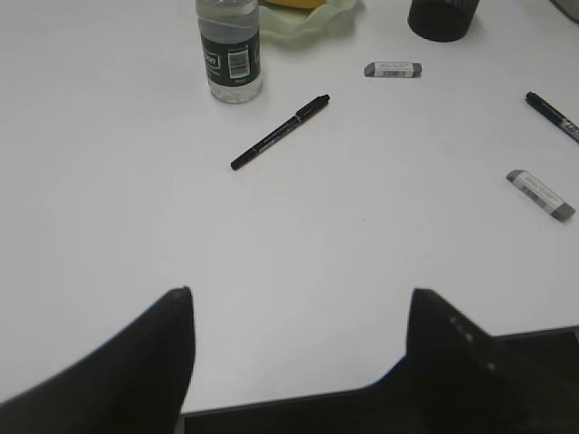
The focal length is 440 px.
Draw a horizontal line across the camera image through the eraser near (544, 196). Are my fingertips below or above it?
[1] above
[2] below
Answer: [2]
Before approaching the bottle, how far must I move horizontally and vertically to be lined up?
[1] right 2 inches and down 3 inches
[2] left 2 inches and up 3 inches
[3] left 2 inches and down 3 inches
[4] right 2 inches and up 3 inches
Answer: [2]
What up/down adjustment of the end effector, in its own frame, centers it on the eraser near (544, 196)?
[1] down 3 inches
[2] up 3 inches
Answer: [1]
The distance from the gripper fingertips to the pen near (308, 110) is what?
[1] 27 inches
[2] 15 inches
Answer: [2]
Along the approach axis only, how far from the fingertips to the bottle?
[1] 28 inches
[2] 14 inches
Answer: [2]
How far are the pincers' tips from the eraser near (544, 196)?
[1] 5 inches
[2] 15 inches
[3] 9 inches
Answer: [2]
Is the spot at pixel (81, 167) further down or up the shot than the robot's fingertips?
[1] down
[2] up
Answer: [2]
